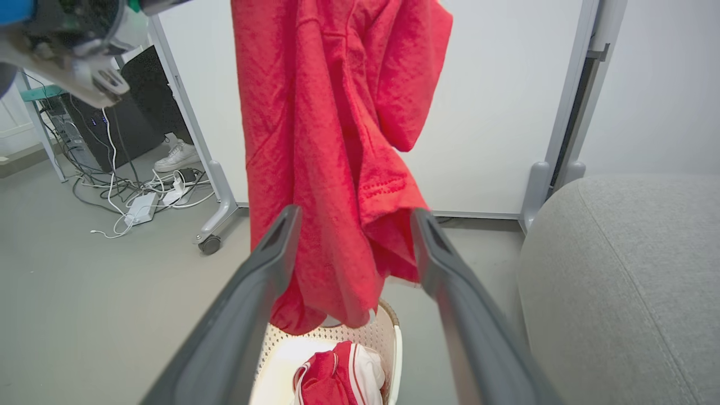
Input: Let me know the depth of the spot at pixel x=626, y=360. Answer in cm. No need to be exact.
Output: 22
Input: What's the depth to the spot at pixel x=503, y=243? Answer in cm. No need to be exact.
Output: 78
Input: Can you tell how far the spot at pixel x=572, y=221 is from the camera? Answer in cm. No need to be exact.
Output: 37
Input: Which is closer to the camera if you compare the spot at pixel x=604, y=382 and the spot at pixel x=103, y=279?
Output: spot at pixel x=604, y=382
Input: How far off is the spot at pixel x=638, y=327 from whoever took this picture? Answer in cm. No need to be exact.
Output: 23
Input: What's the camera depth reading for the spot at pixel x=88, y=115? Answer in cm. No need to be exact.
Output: 137
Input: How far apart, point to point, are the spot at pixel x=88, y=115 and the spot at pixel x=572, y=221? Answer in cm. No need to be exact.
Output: 203
